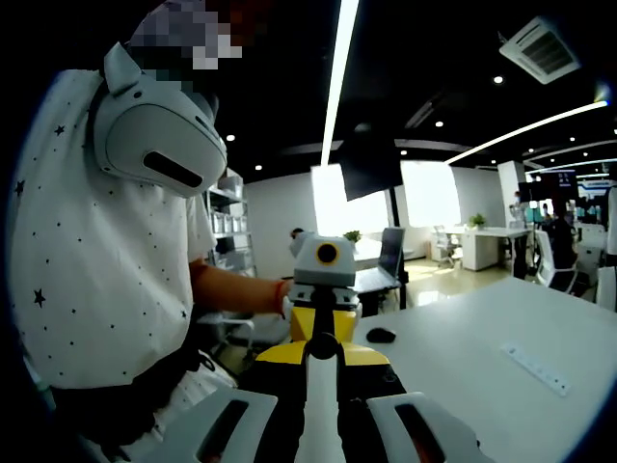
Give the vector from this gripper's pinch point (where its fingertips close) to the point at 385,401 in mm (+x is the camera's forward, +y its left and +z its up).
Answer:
(-73, -19, 9)

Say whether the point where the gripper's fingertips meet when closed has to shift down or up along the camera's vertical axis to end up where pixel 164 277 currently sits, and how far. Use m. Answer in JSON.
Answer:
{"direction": "up", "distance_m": 0.028}

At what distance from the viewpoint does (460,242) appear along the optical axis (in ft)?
12.352

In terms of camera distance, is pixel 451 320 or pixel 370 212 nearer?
pixel 451 320

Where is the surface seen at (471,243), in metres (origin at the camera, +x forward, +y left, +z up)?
(3.153, -2.948, 0.079)

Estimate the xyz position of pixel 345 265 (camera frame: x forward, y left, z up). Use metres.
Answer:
(0.252, -0.033, -0.022)

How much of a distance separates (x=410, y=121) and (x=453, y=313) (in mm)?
3760

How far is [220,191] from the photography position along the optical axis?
89.06 inches

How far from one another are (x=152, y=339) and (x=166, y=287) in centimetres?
6.8

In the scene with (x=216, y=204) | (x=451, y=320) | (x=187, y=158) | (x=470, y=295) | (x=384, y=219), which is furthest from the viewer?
(x=384, y=219)

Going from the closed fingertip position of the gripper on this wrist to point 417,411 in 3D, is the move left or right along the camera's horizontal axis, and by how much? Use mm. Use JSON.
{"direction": "right", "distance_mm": 28}

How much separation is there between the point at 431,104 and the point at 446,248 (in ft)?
9.685

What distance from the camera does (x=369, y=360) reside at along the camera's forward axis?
8.6 centimetres

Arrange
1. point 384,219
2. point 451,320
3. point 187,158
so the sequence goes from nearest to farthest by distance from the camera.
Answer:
point 187,158, point 451,320, point 384,219

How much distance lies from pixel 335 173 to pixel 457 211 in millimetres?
3372

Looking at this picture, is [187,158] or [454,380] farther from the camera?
[454,380]

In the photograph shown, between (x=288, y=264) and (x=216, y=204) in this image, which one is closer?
(x=216, y=204)

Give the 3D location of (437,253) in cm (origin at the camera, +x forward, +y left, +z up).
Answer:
(420.4, -275.0, -12.9)

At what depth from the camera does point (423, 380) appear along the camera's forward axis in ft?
1.231

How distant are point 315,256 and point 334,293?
52mm

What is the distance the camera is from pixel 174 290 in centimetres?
19.9

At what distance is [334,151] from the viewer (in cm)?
419.7

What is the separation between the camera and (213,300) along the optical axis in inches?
14.08

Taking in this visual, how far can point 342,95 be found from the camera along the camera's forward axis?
2.577 m

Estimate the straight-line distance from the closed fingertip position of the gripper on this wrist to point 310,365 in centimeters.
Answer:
49.5

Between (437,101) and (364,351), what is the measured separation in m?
3.819

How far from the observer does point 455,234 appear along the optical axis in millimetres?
3678
